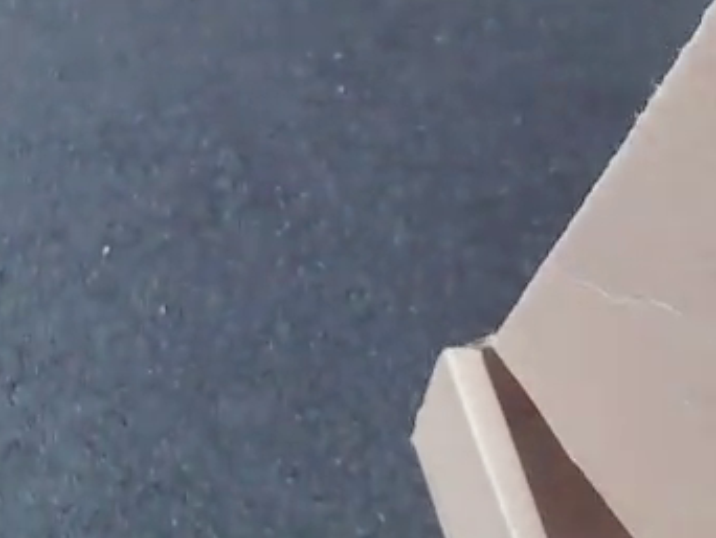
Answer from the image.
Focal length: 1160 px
Would the surface at (164, 417) be more than 10 cm from the camera in this shot? Write 1 for yes and 0 for no.
Answer:
1
how far is it the surface at (562, 356) to the surface at (436, 5)
Answer:
16.2 cm.
Work out how far the surface at (541, 457) is from the camera's viewpoint.
Answer:
18.8 cm.
Estimate depth: the surface at (325, 241).
Answer:
29.2 cm.
what is distance of the surface at (562, 356) to the camera
Answer:
18.1 cm.
How far is the surface at (68, 132) from where the picture was taken?
Answer:
30.0 cm.
